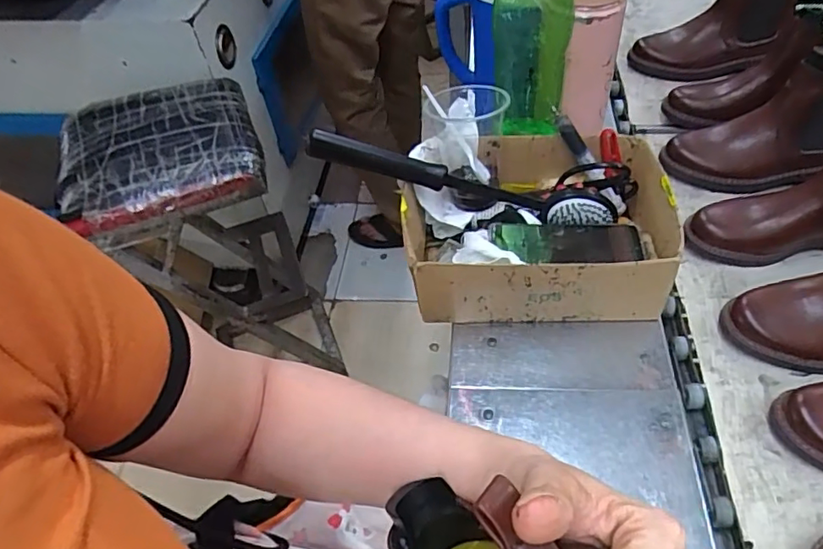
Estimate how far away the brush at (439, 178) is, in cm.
62.7
